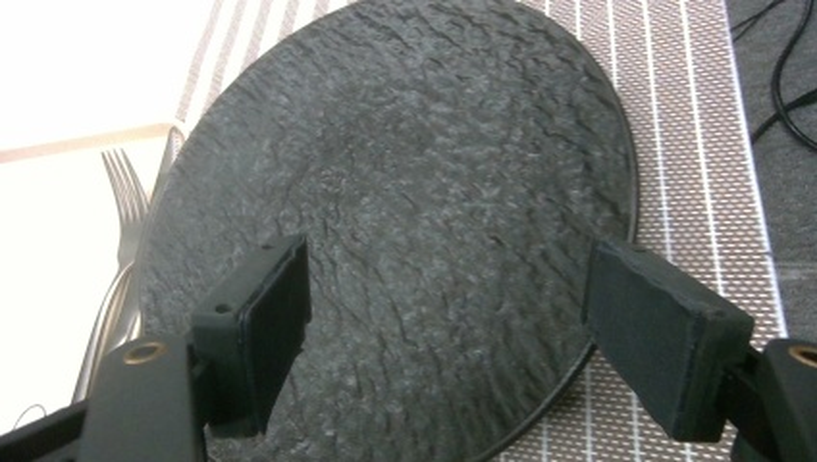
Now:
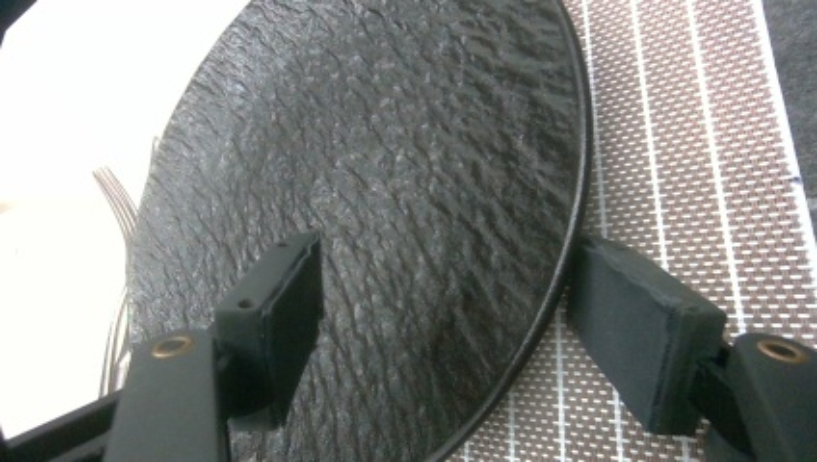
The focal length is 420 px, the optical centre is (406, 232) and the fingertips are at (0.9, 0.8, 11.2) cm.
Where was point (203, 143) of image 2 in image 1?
[237, 144]
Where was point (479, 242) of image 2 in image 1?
[534, 272]
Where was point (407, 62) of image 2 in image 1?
[465, 111]
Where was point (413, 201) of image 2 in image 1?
[466, 229]
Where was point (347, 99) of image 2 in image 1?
[401, 130]
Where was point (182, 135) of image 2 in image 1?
[215, 133]
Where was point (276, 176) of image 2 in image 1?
[319, 187]
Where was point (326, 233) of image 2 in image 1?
[372, 246]
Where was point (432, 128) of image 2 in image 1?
[488, 170]
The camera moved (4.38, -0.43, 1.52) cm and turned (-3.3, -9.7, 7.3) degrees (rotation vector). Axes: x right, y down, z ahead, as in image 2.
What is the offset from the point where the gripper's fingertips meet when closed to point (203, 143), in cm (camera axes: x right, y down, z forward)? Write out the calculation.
Same point in image 1: (237, 144)
Lens distortion: small
Corrected for the turn = (237, 144) rotated by (3.3, 9.7, -7.3) degrees = (303, 141)
Parallax in x = 303 - 203 = 100 px
Pixels from centre = 303 - 406 = -103 px
Depth = (focal length * move right - pixels from centre * move ahead) / parallax = (420 * 4.38 - (-103) * 1.52) / 100 = (1839.6 - (-156.56)) / 100 = 1996.16 / 100 = 20.0 cm
Right of the camera = (x - centre x) * depth / focal length = (203 - 406) * 20.0 / 420 = -9.7 cm
Down from the camera = (y - centre y) * depth / focal length = (143 - 232) * 20.0 / 420 = -4.2 cm
Offset = (right, down, depth) - fingertips = (-9.7, -4.2, 20.0) - (0.9, 0.8, 11.2) = (-10.6, -5.0, 8.8) cm
Between the fingers? no
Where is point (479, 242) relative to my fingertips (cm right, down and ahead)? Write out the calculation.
Same point in image 1: (534, 272)
Lens distortion: small
Corrected for the turn = (534, 272) rotated by (3.3, 9.7, -7.3) degrees = (619, 227)
Parallax in x = 619 - 479 = 140 px
Pixels from centre = 619 - 406 = 213 px
Depth = (focal length * move right - pixels from centre * move ahead) / parallax = (420 * 4.38 - 213 * 1.52) / 140 = (1839.6 - 323.76) / 140 = 1515.84 / 140 = 10.8 cm
Right of the camera = (x - centre x) * depth / focal length = (479 - 406) * 10.8 / 420 = 1.9 cm
Down from the camera = (y - centre y) * depth / focal length = (242 - 232) * 10.8 / 420 = 0.3 cm
Offset = (right, down, depth) - fingertips = (1.9, 0.3, 10.8) - (0.9, 0.8, 11.2) = (1.0, -0.5, -0.4) cm
Between the fingers? yes
